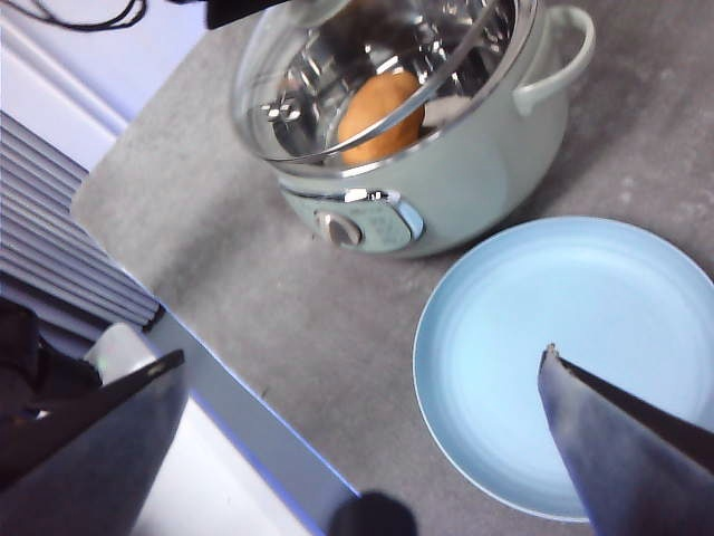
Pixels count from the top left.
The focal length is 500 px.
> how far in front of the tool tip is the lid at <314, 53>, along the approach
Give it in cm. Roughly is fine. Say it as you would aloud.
thirty-six centimetres
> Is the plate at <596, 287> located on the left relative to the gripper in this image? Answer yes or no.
no
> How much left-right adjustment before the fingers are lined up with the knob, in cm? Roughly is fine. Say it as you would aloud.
two centimetres left
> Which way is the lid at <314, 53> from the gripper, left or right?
left
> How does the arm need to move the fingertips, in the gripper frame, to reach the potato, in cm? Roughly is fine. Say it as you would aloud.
two centimetres right, then six centimetres up, then thirty-one centimetres forward
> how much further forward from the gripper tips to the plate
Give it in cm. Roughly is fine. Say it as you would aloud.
twenty-one centimetres
